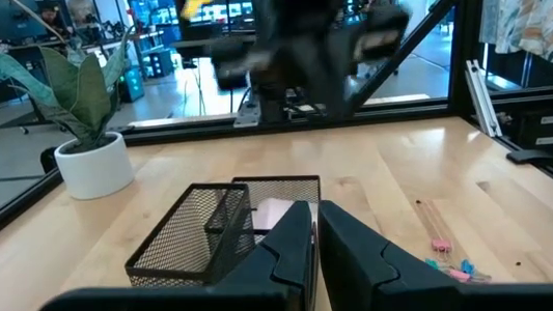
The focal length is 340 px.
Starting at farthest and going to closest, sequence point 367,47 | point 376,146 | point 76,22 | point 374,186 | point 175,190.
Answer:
point 76,22 → point 376,146 → point 175,190 → point 374,186 → point 367,47

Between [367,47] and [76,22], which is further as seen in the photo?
[76,22]

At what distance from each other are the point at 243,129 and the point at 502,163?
17.17 inches

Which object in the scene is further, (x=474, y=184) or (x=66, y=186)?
(x=66, y=186)

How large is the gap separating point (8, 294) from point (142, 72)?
15.449ft

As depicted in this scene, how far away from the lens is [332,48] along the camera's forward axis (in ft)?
0.915

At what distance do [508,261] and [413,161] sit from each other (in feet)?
0.711

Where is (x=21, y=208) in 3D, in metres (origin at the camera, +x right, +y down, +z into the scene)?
(-0.370, 0.077, 0.485)

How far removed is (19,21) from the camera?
414.7 cm

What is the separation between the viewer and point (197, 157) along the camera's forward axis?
0.600 metres

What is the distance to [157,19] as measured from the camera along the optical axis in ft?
14.560

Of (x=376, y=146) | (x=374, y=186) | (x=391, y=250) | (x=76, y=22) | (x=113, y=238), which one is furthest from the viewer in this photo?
(x=76, y=22)

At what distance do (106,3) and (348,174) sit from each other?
491.4 centimetres

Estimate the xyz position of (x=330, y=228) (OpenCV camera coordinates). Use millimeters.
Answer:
(14, 19, 87)

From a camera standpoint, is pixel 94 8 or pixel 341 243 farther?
pixel 94 8

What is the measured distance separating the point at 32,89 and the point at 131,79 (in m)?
4.496

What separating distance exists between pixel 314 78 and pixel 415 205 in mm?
216

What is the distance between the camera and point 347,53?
0.280 metres

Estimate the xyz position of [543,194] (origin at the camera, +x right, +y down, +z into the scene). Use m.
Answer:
(0.307, 0.045, 0.381)

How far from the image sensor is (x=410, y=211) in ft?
1.248

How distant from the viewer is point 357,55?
0.976 ft

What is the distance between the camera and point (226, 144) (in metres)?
0.637

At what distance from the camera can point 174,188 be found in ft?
1.646
